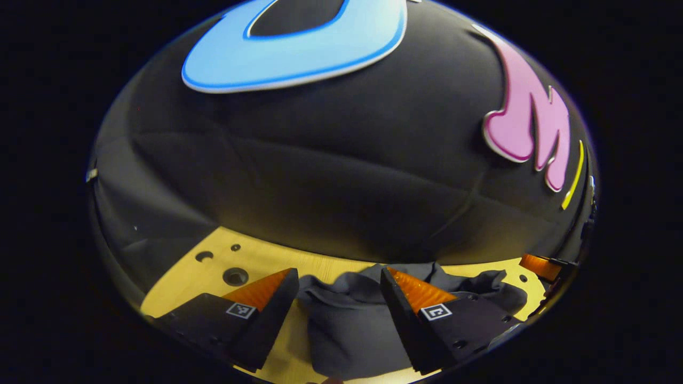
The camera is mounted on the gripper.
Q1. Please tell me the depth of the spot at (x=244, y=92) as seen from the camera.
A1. ~13.7 cm.

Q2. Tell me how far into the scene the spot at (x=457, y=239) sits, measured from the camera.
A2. ~25.7 cm.

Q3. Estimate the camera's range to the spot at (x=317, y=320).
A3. ~20.0 cm.

